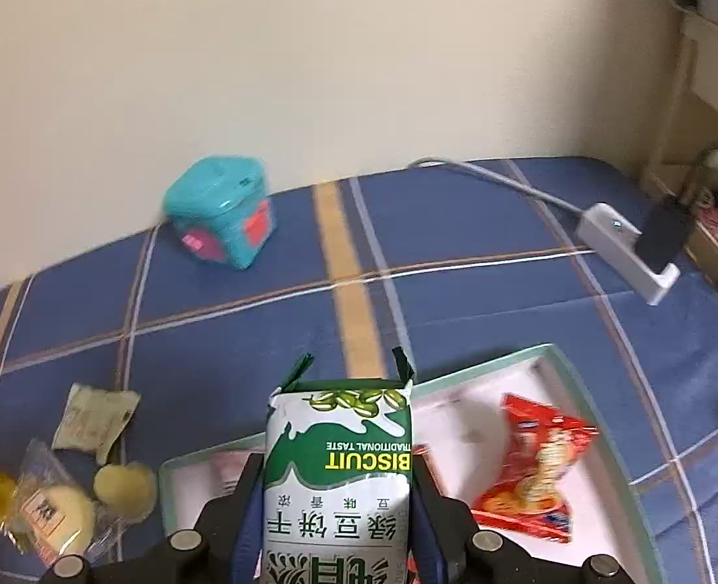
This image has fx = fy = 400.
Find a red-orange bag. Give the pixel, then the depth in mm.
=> (528,474), 204 mm
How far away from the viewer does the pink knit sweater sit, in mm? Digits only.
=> Not in view.
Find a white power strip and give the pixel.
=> (626,250)
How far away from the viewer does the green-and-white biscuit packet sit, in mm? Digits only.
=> 93
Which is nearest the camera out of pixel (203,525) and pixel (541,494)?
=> pixel (203,525)
